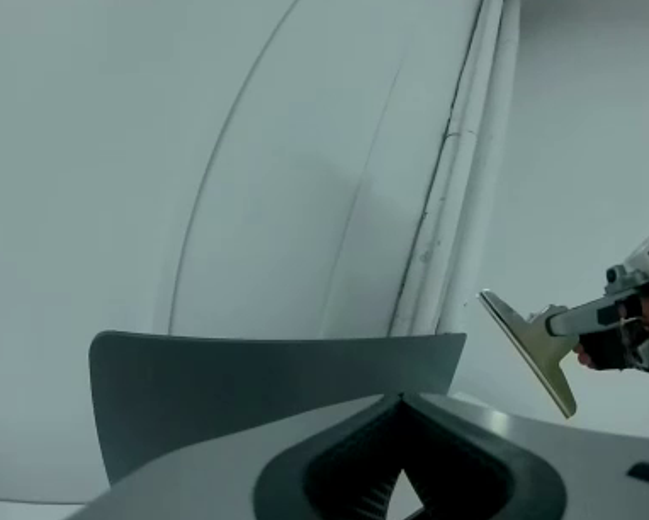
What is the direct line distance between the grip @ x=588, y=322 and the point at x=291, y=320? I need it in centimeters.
45.6 centimeters.
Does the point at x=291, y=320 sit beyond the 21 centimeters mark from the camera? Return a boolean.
True
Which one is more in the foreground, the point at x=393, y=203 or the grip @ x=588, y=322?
The grip @ x=588, y=322.
